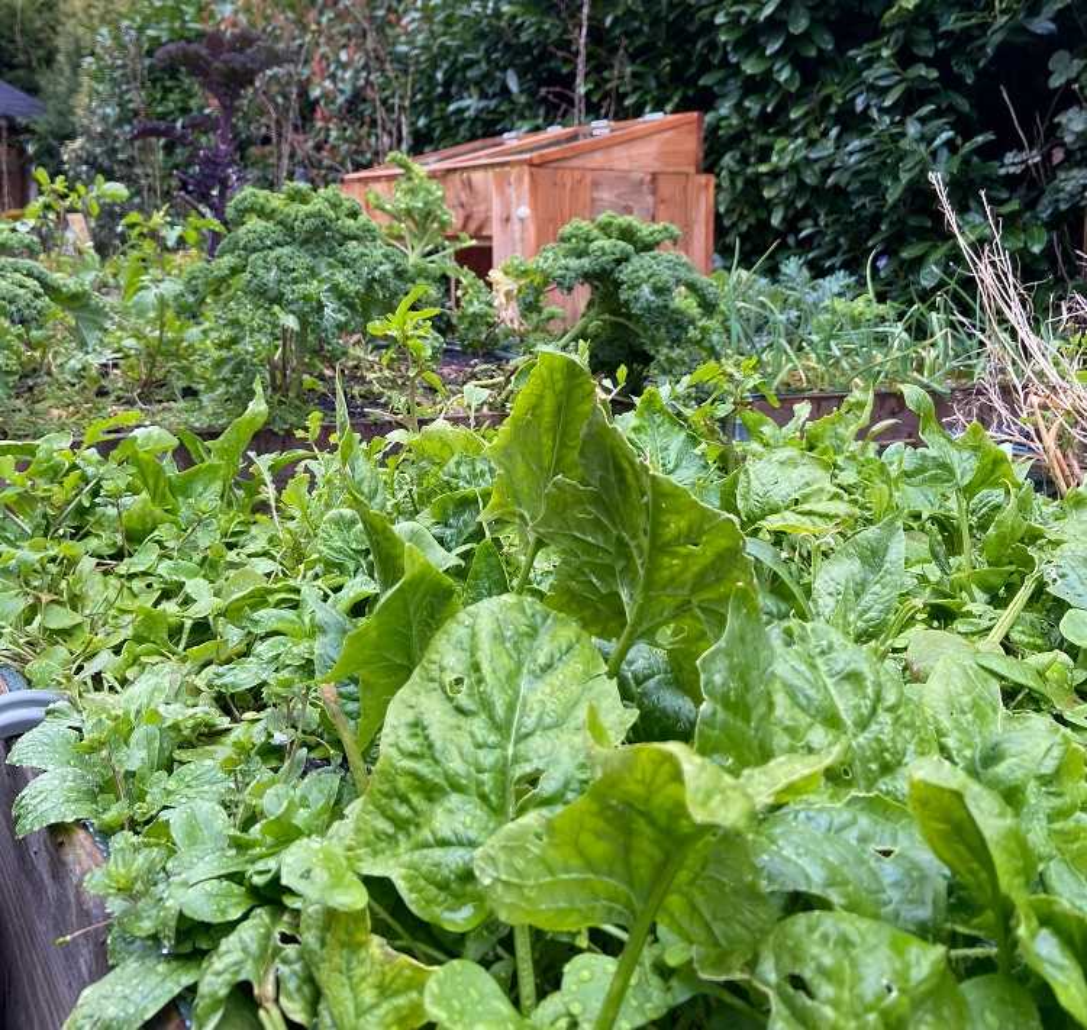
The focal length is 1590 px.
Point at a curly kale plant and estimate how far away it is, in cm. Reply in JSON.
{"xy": [296, 281], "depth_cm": 315.3}
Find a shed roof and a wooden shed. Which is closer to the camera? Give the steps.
Shed roof: at (548, 147), depth ≈ 477.8 cm
Wooden shed: at (567, 183), depth ≈ 431.5 cm
Depths: 431.5 < 477.8
Closer to the camera: wooden shed
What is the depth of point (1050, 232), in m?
5.288
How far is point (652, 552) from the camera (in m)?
2.028
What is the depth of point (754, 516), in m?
2.286
